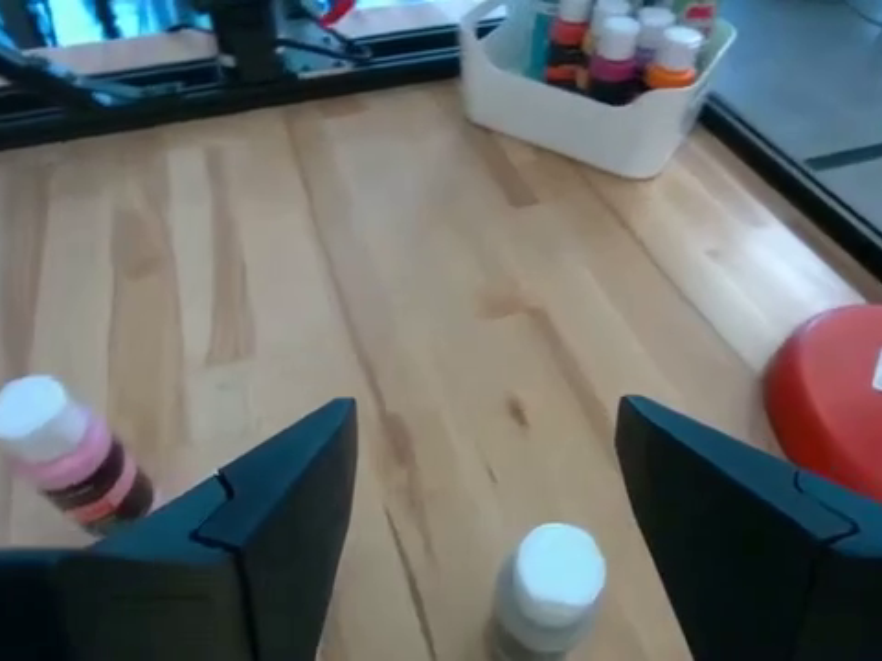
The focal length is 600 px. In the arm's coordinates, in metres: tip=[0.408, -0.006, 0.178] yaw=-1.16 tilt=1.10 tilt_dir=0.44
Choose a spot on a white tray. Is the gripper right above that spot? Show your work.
White tray: pixel (596, 100)
Going straight down, the gripper lands at: (492, 629)
Offset right in the picture ≈ 0.097 m
Offset up in the picture ≈ 0.375 m
Picture right, in the arm's axes = (cos(yaw), sin(yaw)) = (cos(-1.16), sin(-1.16)) = (0.399, -0.917)
Picture up, in the arm's axes = (-sin(yaw), cos(yaw)) = (0.917, 0.399)
Move = offset right · picture right + offset up · picture up = 0.097 · (0.399, -0.917) + 0.375 · (0.917, 0.399) = (0.383, 0.061) m
Target = tip + move = (0.408, -0.006) + (0.383, 0.061) = (0.791, 0.055) m
Distance to move = √(0.383² + 0.061²) = 0.388 m
Lined up (within 0.02 m)? 0.388 ≥ 0.02, so no
